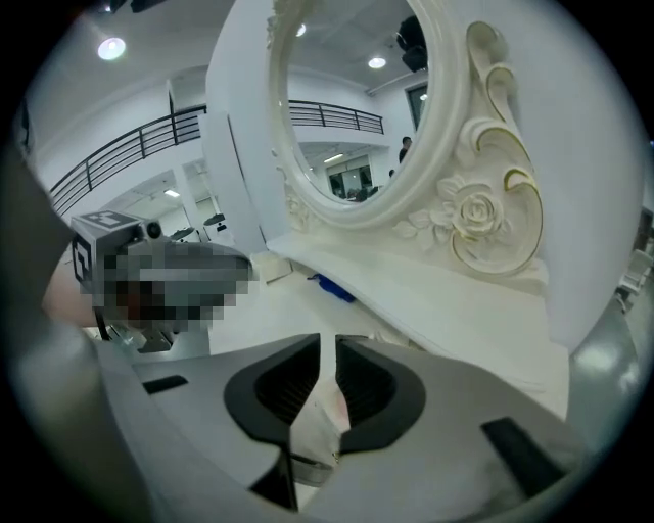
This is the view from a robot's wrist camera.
Is the point at [355, 235] nearer to the point the photo was taken from than the point at [459, 241]?
No.
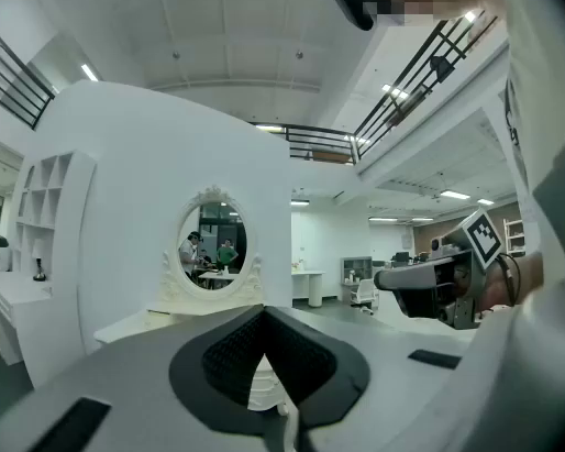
Is the point at [235, 133] nearer to the point the photo was taken from than the point at [142, 262]?
No.
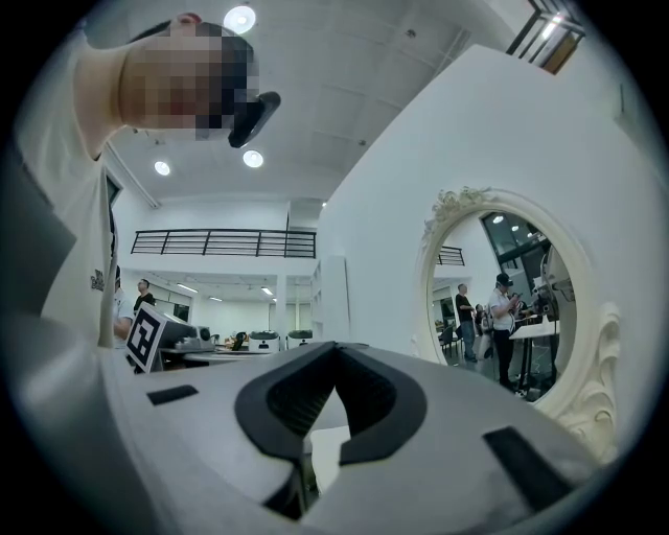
Is the point at [337, 305] nearer to the point the photo was taken from than the point at [308, 190]?
Yes.
